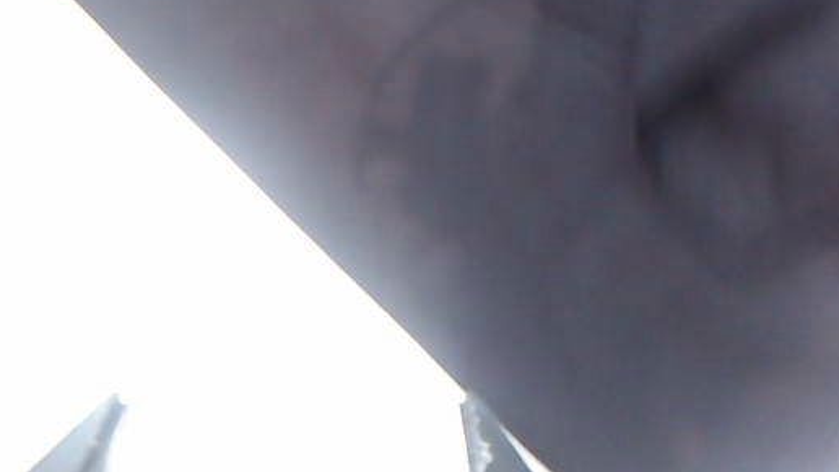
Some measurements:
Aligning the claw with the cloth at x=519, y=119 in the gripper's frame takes 66mm right and 68mm down.
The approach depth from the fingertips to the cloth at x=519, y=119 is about 193mm.
